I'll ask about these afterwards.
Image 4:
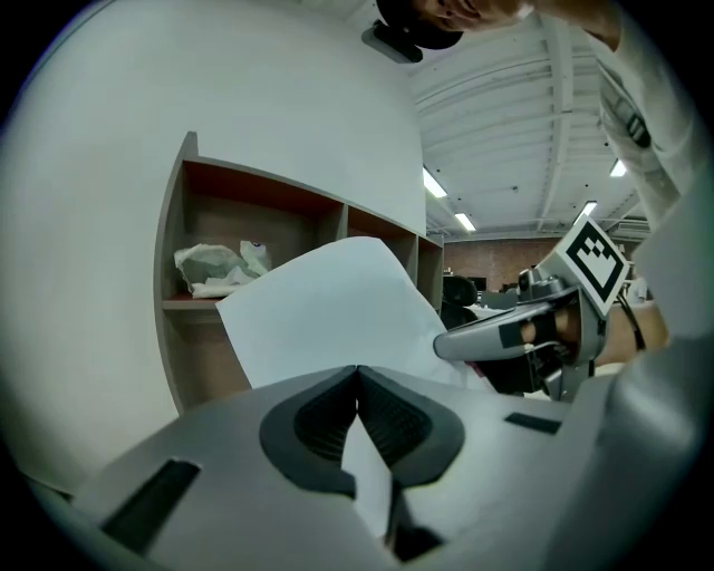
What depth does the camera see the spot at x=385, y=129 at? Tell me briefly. 629 mm.
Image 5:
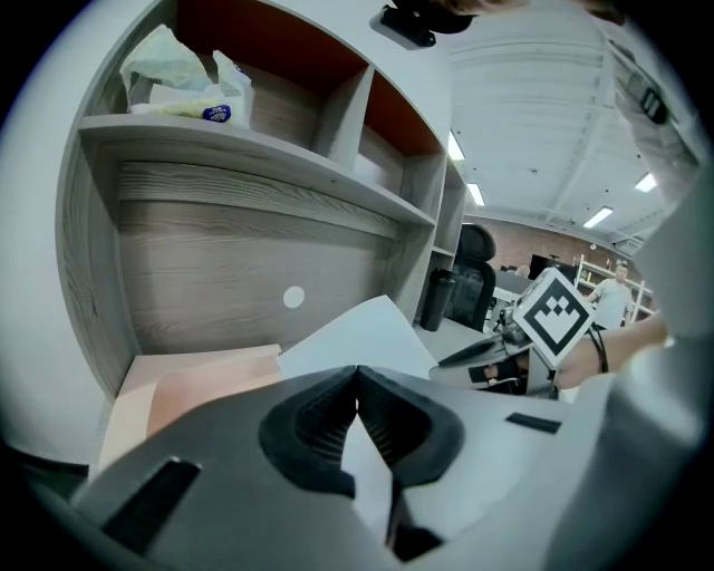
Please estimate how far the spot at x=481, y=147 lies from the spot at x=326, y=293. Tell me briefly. Close to 3220 mm.
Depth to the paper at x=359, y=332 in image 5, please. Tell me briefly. About 232 mm from the camera.
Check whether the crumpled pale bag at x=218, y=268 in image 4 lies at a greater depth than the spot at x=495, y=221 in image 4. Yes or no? no
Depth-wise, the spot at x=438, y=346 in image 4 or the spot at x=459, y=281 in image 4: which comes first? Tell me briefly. Should be the spot at x=438, y=346 in image 4.
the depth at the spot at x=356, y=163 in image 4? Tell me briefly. Somewhere near 527 mm.
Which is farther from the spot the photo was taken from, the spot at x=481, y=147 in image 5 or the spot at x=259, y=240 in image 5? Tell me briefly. It would be the spot at x=481, y=147 in image 5.
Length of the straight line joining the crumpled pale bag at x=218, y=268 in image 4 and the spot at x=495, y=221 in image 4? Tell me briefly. Somewhere around 5126 mm.
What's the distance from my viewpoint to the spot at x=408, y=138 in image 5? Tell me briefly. The depth is 347 mm.
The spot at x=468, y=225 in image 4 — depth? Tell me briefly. It's 3306 mm away.
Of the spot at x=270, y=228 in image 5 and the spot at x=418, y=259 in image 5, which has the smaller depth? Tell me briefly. Going with the spot at x=270, y=228 in image 5.
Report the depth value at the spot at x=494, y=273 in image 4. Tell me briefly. Maybe 3830 mm.
